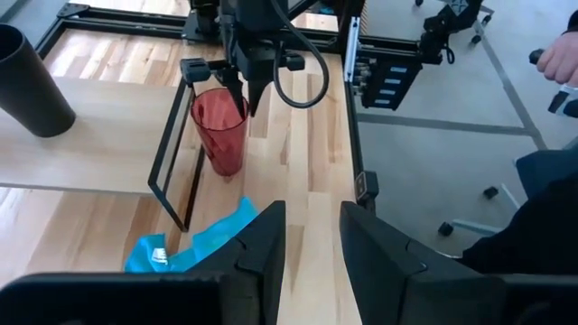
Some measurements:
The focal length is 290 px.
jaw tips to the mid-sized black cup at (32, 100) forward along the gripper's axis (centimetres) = 26
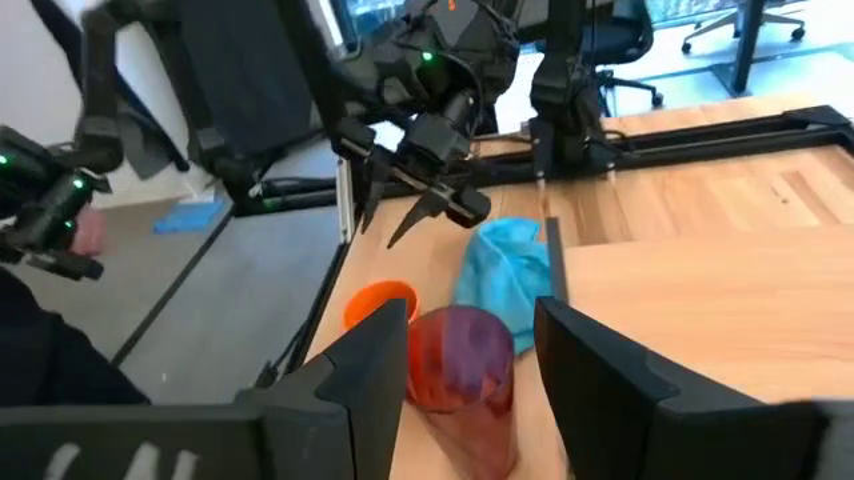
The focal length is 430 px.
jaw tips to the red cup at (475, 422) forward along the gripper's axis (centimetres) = 13
